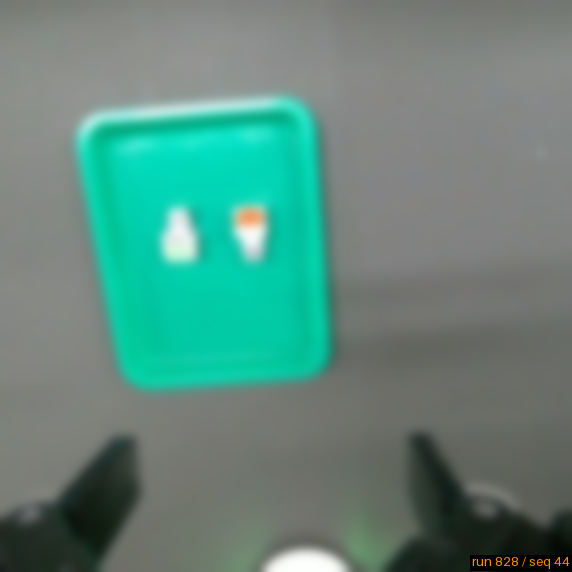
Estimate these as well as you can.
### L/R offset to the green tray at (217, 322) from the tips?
10.1 cm left

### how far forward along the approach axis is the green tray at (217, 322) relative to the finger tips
around 42.7 cm

